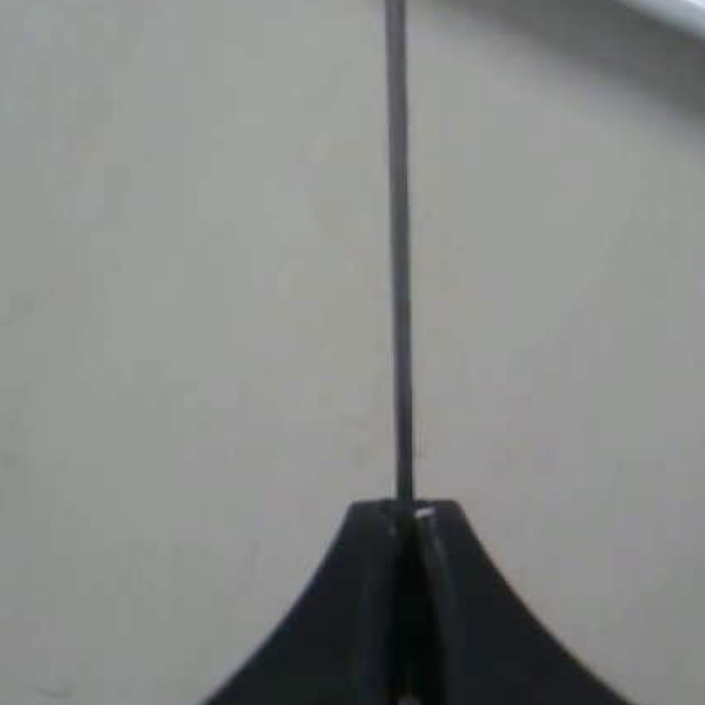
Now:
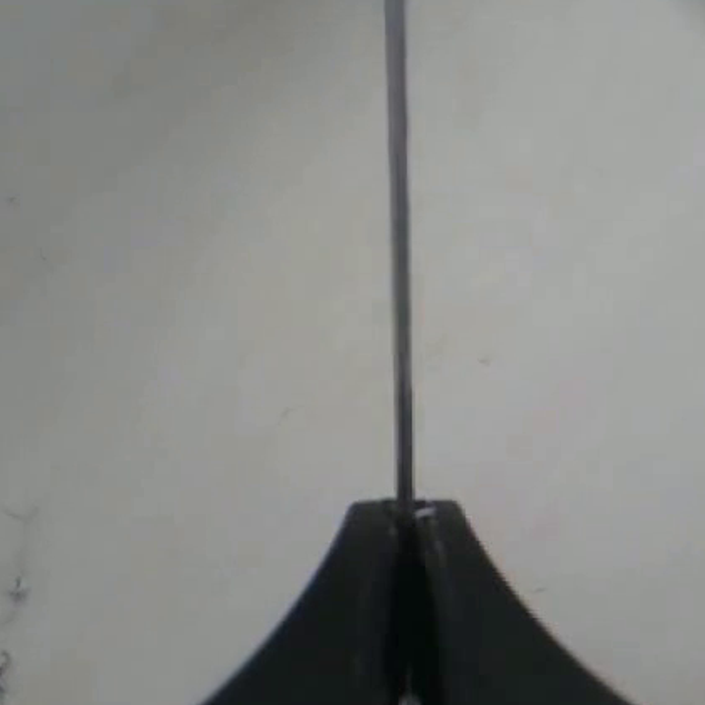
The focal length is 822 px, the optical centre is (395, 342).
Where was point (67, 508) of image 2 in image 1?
[92, 678]
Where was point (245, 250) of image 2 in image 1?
[173, 410]
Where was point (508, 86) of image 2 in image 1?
[362, 195]
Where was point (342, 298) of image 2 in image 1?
[272, 431]
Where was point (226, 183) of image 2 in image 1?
[139, 355]
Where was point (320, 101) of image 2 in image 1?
[198, 259]
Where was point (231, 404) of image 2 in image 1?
[203, 552]
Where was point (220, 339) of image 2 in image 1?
[175, 495]
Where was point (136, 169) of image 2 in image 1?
[60, 366]
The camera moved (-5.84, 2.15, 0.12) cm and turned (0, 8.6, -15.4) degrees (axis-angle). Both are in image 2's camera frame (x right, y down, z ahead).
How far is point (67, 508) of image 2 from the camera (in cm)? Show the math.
Same point in image 1: (92, 678)
Lens distortion: small
Corrected for the turn = (92, 678) rotated by (0, -8.6, 15.4) degrees = (-144, 587)
Parallax in x = -144 - 67 = -211 px
Pixels from centre = -144 - 395 = -539 px
Depth = (focal length · move right - pixels from centre · move ahead) / parallax = (822 · (-5.84) - (-539) · 0.12) / (-211) = (-4800.48 - (-64.68)) / (-211) = -4735.8 / (-211) = 22.4 cm
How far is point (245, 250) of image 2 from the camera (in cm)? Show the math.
Same point in image 1: (173, 410)
Lens distortion: small
Corrected for the turn = (173, 410) rotated by (0, -8.6, 15.4) degrees = (24, 332)
Parallax in x = 24 - 245 = -221 px
Pixels from centre = 24 - 395 = -371 px
Depth = (focal length · move right - pixels from centre · move ahead) / parallax = (822 · (-5.84) - (-371) · 0.12) / (-221) = (-4800.48 - (-44.52)) / (-221) = -4755.96 / (-221) = 21.5 cm
